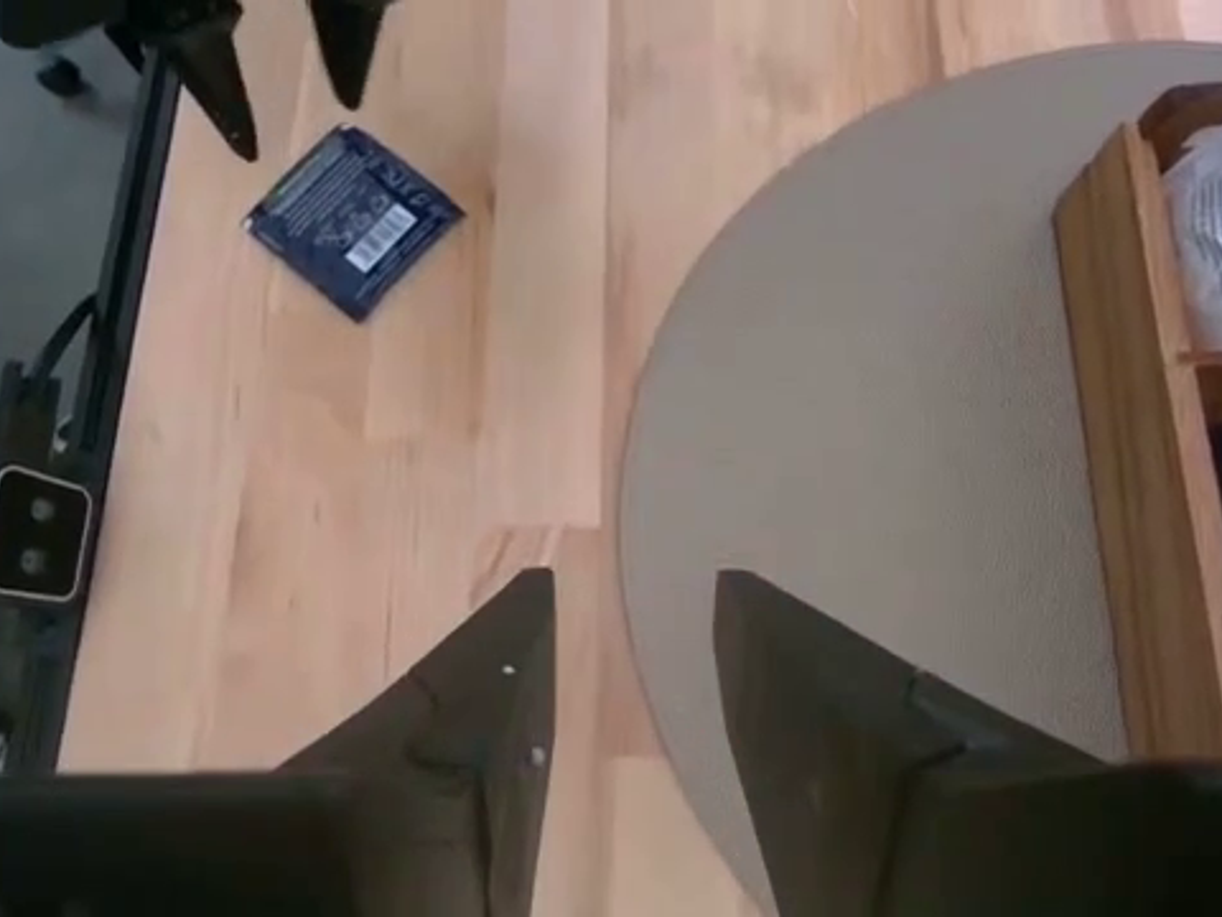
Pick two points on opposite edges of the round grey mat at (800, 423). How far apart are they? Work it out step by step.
True span ≈ 16.1 cm
Edge pixels: (639, 382), (1088, 496)
Span in pixels = √((1088 − 639)² + (496 − 382)²) = 463 px
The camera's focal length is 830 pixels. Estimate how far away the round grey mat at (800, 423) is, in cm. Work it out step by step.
Distance from the camera = focal length × true span ÷ span in pixels = 830 × 16.1 ÷ 463 = 28.9 cm
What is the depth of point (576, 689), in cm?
28.5
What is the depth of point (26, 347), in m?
1.327
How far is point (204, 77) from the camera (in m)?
0.256
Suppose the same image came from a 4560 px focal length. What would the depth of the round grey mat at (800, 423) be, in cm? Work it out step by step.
Distance from the camera = focal length × true span ÷ span in pixels = 4560 × 16.1 ÷ 463 = 158.6 cm
